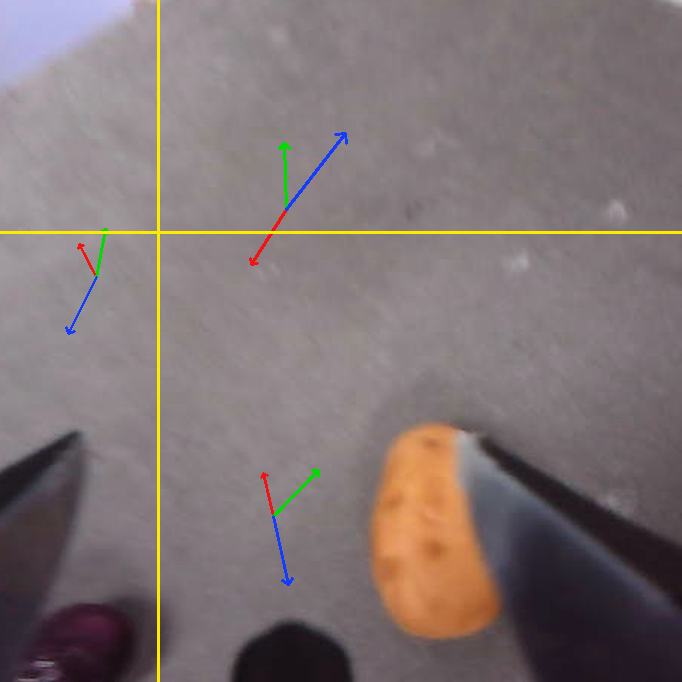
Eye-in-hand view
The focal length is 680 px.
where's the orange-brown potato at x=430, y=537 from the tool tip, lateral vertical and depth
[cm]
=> I'd say 6.0 centimeters to the right, 11.2 centimeters down and 11.1 centimeters forward.
